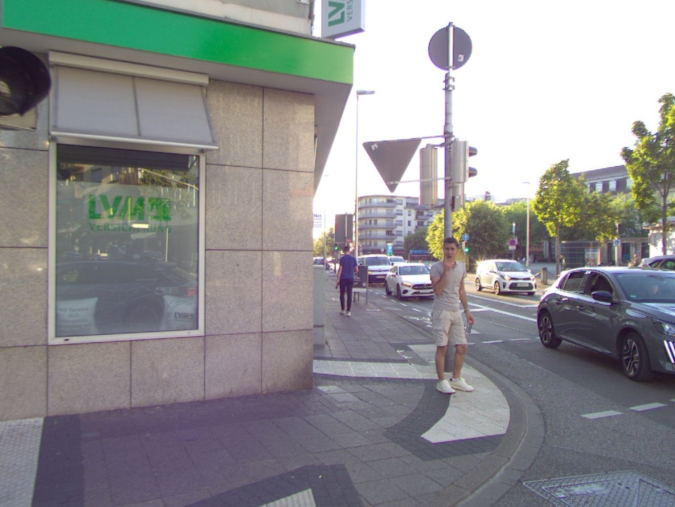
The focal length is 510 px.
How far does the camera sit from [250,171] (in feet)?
17.9

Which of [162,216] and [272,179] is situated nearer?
[162,216]

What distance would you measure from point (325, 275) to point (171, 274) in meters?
4.00

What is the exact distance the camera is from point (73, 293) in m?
4.65

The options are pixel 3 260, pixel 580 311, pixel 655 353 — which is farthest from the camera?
pixel 580 311

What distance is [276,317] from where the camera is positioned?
5605 millimetres

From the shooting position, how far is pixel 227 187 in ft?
17.5

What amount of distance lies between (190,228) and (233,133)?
1.09 meters

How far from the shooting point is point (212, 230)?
525 centimetres

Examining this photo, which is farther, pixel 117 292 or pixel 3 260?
pixel 117 292

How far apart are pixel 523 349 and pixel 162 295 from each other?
653 cm

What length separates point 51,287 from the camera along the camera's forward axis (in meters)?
4.54

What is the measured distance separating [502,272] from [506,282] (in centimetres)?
56

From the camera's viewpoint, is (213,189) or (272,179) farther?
(272,179)

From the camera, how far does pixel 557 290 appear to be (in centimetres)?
929

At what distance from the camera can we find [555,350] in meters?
8.97

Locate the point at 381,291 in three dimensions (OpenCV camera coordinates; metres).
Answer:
(2.06, 1.74, 24.94)

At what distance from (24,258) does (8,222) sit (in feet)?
1.09

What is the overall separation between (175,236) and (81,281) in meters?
0.98

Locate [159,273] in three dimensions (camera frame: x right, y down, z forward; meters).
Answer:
(-1.81, 0.19, 5.03)

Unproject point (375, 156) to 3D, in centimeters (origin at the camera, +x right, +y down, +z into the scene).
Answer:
(52, -133, 739)

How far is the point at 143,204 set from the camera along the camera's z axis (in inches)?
195

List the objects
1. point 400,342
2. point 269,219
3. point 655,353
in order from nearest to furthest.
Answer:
point 269,219 → point 655,353 → point 400,342
